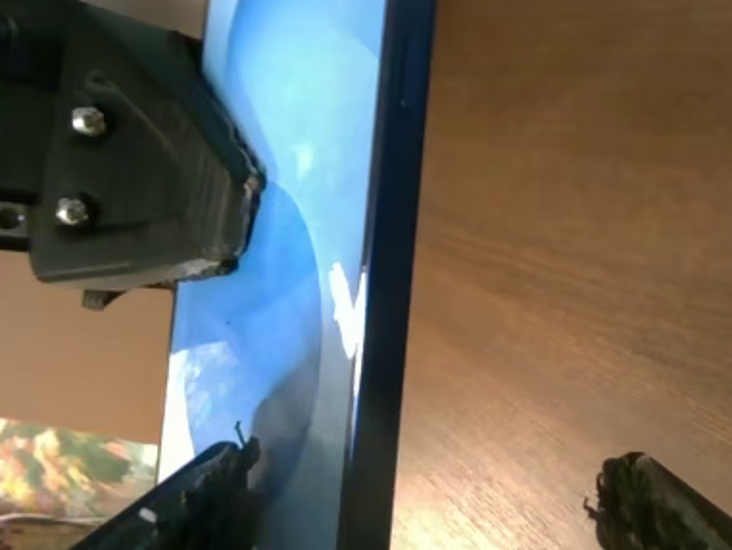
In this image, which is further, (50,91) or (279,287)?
(50,91)

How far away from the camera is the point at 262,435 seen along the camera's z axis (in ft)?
0.333

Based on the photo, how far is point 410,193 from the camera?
0.282ft

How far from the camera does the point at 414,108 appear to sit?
0.086 meters

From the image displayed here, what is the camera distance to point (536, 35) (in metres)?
0.463

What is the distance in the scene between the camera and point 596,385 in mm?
325

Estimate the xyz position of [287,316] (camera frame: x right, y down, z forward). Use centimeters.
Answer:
(-1.2, 0.6, 9.8)

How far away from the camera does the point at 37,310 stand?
31.81 inches

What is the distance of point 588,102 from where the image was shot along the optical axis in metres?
0.393

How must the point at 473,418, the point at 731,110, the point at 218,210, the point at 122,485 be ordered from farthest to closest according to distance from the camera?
the point at 122,485 → the point at 473,418 → the point at 731,110 → the point at 218,210

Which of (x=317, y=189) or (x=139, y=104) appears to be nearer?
(x=317, y=189)

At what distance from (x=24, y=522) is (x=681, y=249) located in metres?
2.850

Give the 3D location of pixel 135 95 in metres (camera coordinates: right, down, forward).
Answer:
(-0.047, -0.037, 0.132)

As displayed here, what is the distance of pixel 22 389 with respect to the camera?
825mm

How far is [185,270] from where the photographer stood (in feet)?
0.410

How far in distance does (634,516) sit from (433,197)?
45.0cm

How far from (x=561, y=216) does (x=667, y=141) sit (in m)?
0.079

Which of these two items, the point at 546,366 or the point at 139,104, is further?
the point at 546,366

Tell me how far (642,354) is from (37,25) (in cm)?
28.4

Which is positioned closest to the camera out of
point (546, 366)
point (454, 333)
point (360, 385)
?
point (360, 385)

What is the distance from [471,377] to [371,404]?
1.120 ft

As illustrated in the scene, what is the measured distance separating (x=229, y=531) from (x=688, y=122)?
1.064 feet

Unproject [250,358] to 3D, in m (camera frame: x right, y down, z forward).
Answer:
(-0.019, 0.014, 0.108)
